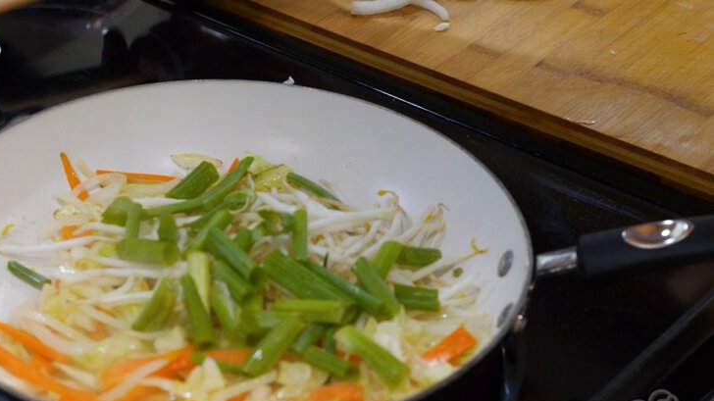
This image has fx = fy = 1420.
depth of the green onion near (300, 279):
58.7 centimetres
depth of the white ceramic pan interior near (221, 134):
72.5 centimetres
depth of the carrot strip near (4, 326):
59.2 centimetres
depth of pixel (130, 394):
55.2 centimetres
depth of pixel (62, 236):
66.0 centimetres
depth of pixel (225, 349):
57.5 centimetres
